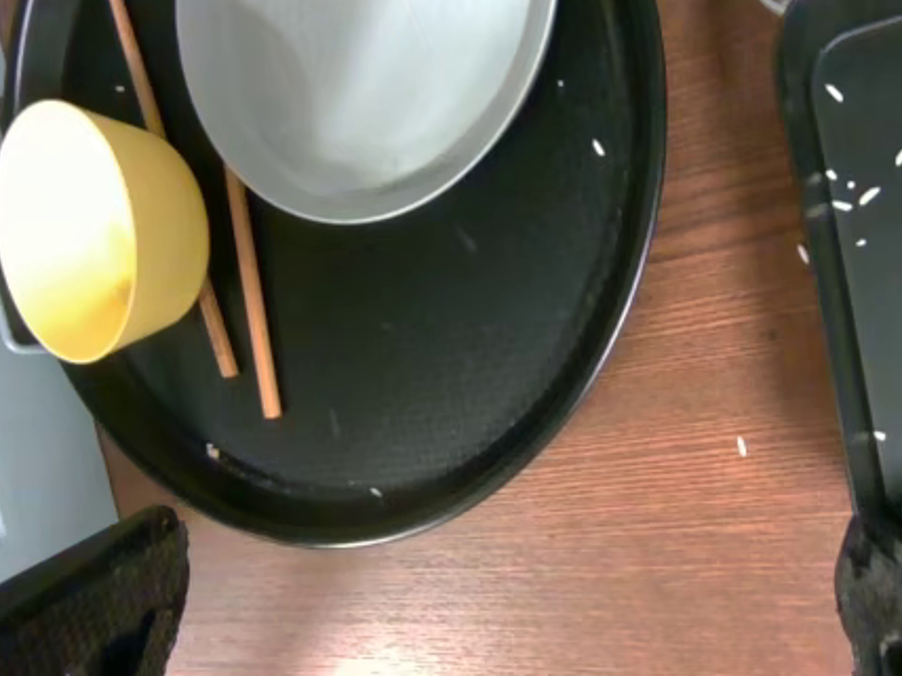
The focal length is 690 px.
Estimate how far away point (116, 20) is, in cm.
35.0
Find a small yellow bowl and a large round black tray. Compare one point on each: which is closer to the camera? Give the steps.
Small yellow bowl: pixel (100, 209), depth ≈ 36.1 cm
Large round black tray: pixel (445, 308), depth ≈ 29.1 cm
Compare the depths: 29.1 < 36.1
Closer: large round black tray
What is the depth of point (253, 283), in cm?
32.8
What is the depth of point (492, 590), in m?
0.299
